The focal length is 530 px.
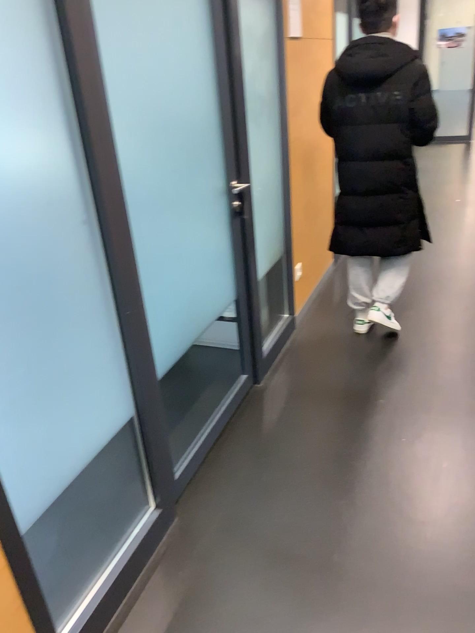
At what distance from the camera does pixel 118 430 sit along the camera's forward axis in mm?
2252

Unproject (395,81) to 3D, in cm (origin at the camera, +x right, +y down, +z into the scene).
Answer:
(73, -105, 242)

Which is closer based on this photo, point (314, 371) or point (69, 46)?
point (69, 46)

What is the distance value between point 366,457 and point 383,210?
49.4 inches

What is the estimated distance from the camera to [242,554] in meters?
1.74

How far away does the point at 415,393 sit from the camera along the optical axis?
2.49m

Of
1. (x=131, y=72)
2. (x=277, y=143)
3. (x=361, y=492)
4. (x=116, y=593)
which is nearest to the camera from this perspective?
(x=131, y=72)

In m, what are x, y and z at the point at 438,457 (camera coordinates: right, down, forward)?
(0.80, 0.59, 2.08)

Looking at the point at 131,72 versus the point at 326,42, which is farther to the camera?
the point at 326,42

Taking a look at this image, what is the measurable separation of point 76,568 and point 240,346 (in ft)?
4.00

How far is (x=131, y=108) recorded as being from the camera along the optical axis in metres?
1.51

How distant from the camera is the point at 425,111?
2471mm

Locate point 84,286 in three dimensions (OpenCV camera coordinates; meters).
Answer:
(-0.40, -0.06, 1.36)

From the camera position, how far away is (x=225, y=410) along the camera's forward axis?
2.39m

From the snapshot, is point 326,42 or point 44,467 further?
point 326,42

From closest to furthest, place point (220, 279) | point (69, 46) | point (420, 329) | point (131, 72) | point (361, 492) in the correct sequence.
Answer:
point (69, 46)
point (131, 72)
point (361, 492)
point (220, 279)
point (420, 329)

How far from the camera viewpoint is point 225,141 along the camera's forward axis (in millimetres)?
2104

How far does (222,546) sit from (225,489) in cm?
27

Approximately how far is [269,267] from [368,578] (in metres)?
1.61

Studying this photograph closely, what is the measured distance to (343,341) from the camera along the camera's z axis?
3.00 m

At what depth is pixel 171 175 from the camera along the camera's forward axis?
175cm

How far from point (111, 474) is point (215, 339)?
1119 mm

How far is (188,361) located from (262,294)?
21.7 inches
